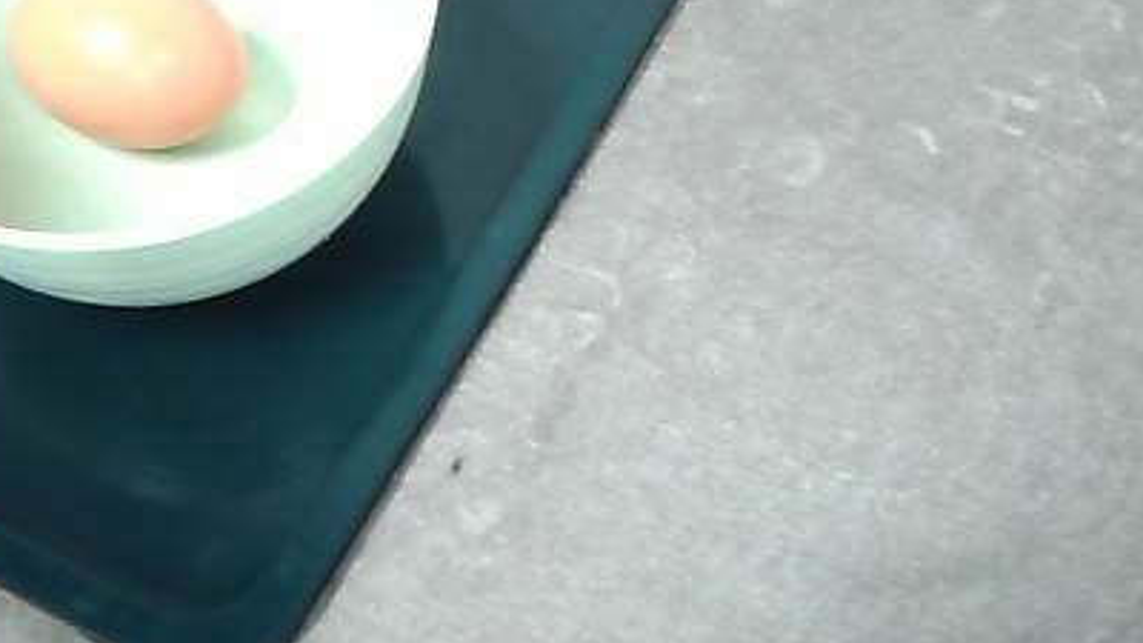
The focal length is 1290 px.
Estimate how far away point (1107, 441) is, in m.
0.281
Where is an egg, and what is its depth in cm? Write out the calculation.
Pixel: (124, 58)
Edge pixels: (20, 0), (232, 106)
Apparent size = sqrt((232 - 20)**2 + (106 - 0)**2) = 237 px
Actual size ~ 5.3 cm
Depth = focal length * actual size / apparent size = 1290 * 5.3 / 237 = 28.8 cm
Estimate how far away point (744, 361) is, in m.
0.296
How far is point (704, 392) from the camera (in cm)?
29.3
